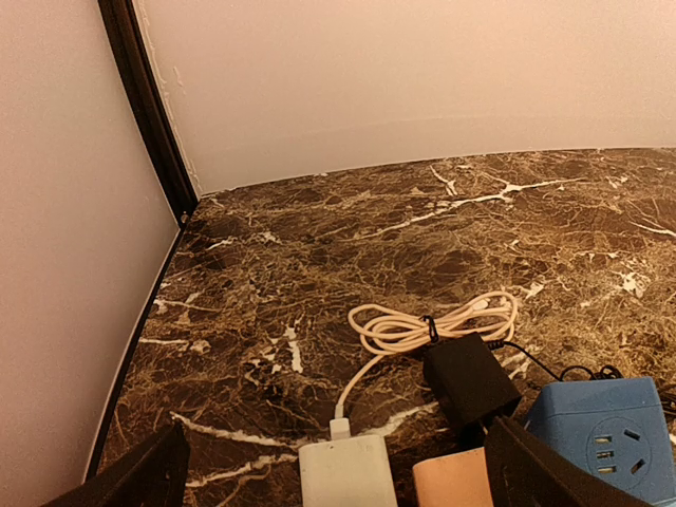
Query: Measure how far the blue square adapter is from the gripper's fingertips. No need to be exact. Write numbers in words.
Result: four inches
